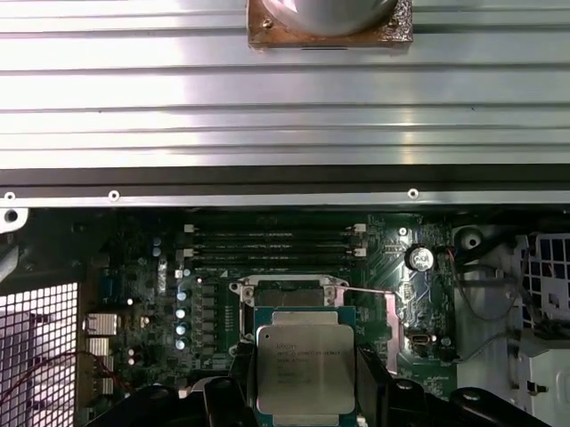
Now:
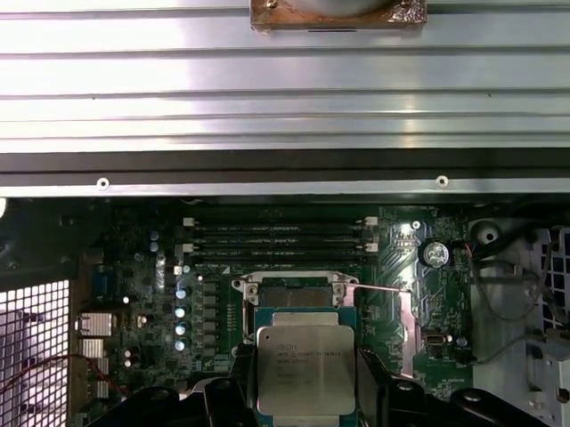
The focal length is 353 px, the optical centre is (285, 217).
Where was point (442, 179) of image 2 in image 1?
[413, 191]
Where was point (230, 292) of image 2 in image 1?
[227, 294]
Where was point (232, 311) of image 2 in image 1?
[229, 313]
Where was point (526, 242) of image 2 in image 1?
[507, 247]
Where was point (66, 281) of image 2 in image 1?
[75, 284]
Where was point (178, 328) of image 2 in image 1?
[179, 328]
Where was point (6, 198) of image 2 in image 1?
[28, 208]
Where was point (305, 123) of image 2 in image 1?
[298, 135]
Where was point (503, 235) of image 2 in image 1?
[485, 241]
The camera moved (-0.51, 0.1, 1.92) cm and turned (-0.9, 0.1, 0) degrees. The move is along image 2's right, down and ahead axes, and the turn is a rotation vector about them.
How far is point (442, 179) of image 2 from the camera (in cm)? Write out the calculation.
Match in image 1: (413, 191)
Lens distortion: small
With the camera's turn undone = (413, 191) rotated by (0.9, -0.1, 0) degrees = (412, 185)
Parallax in x = 412 - 442 = -30 px
Pixels from centre = 412 - 285 = 127 px
Depth = (focal length × move right - pixels from centre × move ahead) / parallax = (353 × (-0.51) - 127 × 1.92) / (-30) = (-180.03 - 243.84) / (-30) = -423.87 / (-30) = 14.1 cm
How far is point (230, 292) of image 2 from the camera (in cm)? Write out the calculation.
Match in image 1: (227, 294)
Lens distortion: small
With the camera's turn undone = (227, 294) rotated by (0.9, -0.1, 0) degrees = (227, 288)
Parallax in y = 288 - 292 = -4 px, too small to triangulate
Depth by eye ≈ 28.7 cm
